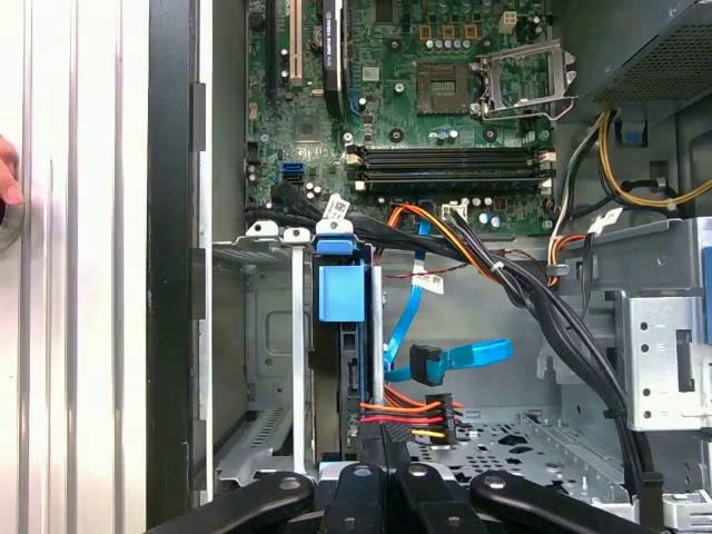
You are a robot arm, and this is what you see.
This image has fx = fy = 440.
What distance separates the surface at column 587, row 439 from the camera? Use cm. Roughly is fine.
Roughly 31 centimetres
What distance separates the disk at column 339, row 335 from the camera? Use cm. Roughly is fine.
Roughly 21 centimetres
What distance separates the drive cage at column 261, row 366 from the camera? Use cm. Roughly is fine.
Roughly 36 centimetres
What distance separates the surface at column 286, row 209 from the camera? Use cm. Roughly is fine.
Roughly 31 centimetres
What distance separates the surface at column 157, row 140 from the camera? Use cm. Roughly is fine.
Roughly 19 centimetres
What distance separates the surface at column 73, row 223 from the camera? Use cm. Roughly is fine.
Roughly 37 centimetres
